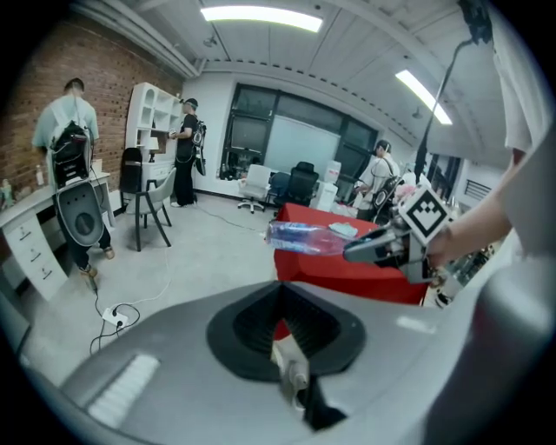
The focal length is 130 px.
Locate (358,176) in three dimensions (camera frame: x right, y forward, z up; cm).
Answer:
(214.2, 318.4, 110.7)

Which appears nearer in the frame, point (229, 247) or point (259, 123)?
point (229, 247)

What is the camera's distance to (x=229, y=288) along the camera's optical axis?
1.004 m

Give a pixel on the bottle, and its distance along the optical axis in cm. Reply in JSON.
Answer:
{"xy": [304, 237], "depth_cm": 25.9}

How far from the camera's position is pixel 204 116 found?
2.043 metres

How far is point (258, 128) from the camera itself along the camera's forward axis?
2.598 m

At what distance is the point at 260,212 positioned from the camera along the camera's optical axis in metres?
2.574

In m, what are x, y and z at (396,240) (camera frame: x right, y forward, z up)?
(0.193, 0.173, -0.038)

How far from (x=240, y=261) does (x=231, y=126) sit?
2.846m

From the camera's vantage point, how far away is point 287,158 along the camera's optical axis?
2895 millimetres

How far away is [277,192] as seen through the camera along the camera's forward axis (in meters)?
2.301

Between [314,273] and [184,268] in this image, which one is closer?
[314,273]

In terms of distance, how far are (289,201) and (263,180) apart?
2.568 feet

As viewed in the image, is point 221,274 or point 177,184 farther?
point 177,184

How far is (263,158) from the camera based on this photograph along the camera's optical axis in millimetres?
2833

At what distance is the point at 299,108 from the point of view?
247.1 centimetres

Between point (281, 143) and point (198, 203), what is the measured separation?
2.170m

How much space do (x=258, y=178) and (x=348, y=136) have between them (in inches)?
98.45
